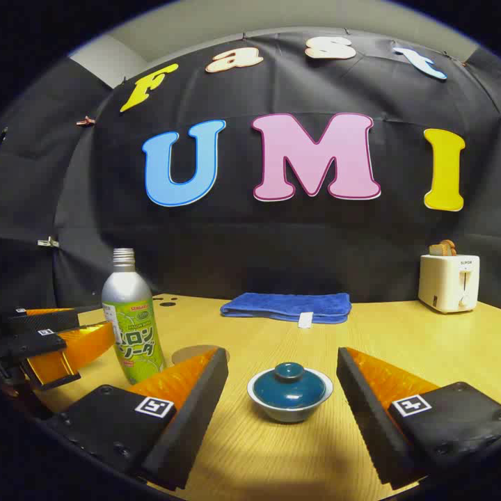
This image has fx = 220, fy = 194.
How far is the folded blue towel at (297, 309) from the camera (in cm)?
60.8
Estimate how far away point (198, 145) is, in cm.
60.7
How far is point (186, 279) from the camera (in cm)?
76.2
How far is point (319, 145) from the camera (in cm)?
57.8
